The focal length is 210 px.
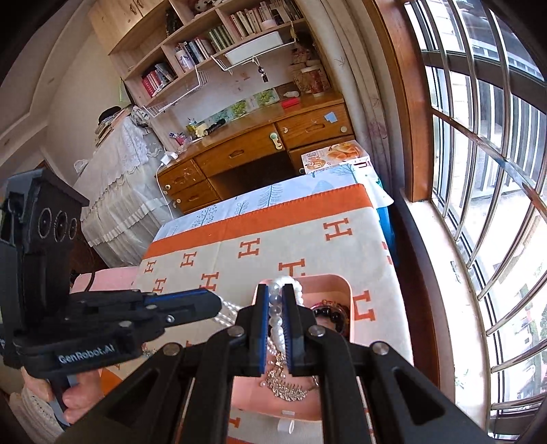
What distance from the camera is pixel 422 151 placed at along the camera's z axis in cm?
57.2

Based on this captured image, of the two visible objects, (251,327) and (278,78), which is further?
(278,78)

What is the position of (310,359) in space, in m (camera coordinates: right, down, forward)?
(0.014, 0.047, 0.069)

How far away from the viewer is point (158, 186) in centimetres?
127.7

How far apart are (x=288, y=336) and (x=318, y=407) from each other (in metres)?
0.18

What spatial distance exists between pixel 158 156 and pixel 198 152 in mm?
497

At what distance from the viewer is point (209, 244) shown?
48.2cm

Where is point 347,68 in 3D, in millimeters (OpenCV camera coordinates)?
(298, -678, 604)

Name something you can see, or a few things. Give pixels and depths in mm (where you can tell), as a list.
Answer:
- tray (347, 285): 230 mm
- wooden desk (259, 143): 950 mm
- white bead bracelet (277, 326)

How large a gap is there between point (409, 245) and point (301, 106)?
0.81 meters

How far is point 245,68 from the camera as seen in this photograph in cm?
105.3

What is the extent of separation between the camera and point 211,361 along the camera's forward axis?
0.06m

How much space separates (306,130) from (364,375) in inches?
38.37

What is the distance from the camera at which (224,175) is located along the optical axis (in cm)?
120.4

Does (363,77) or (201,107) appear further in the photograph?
(201,107)

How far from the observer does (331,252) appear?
1.069 ft

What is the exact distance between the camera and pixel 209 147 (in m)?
0.99

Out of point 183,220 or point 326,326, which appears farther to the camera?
point 183,220
